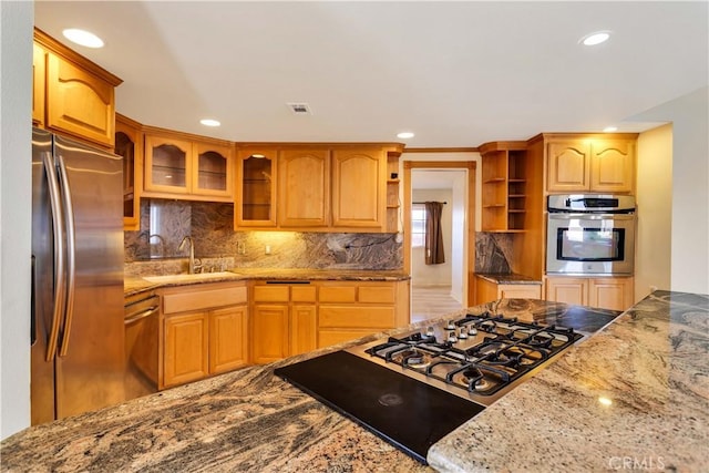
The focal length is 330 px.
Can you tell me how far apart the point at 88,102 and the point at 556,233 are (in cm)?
380

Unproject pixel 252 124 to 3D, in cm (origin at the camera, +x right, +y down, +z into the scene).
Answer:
(-92, -100, 295)

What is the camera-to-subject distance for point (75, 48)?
1.71 meters

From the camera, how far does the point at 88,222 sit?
155 centimetres

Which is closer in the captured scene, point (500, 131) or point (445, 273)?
point (500, 131)

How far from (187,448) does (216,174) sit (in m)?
3.32

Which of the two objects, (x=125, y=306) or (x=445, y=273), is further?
(x=445, y=273)

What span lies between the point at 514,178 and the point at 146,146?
12.6 feet

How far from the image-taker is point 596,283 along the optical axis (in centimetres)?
321

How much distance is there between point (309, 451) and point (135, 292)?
2235 millimetres

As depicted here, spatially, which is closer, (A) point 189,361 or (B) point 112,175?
(B) point 112,175

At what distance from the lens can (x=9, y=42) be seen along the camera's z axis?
0.81 m

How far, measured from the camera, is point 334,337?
327 centimetres

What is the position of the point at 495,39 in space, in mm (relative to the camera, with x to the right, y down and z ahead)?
(688, -961, 1605)

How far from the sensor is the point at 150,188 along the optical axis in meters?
3.06

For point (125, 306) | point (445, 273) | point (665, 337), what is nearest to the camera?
point (665, 337)

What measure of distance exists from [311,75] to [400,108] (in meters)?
0.81

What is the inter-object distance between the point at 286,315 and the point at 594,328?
2.54 m

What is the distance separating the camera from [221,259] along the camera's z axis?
3709mm

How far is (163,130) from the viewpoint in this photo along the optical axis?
3.11 metres

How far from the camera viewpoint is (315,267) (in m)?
3.91

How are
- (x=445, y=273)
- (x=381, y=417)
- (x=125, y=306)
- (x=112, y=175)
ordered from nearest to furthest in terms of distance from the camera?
(x=381, y=417), (x=112, y=175), (x=125, y=306), (x=445, y=273)

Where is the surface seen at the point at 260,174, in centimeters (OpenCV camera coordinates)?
(-104, -69, 367)
